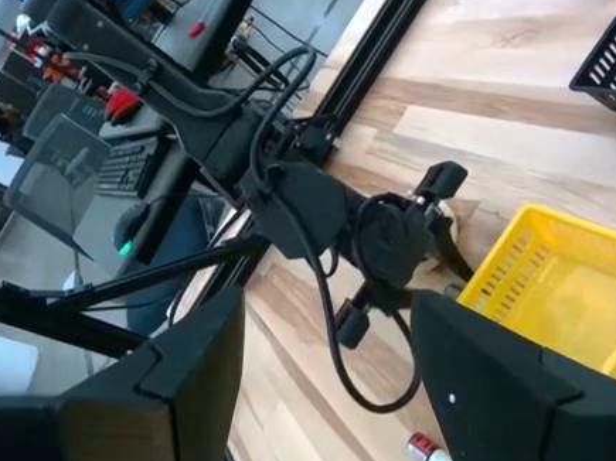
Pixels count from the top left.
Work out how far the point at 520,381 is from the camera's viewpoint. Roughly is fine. roughly 7 cm
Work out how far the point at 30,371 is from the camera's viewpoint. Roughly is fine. roughly 350 cm
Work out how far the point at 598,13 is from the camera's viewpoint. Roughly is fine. roughly 47 cm
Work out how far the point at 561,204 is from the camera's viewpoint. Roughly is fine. roughly 41 cm
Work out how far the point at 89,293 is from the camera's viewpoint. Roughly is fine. roughly 60 cm
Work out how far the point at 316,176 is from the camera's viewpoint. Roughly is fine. roughly 31 cm
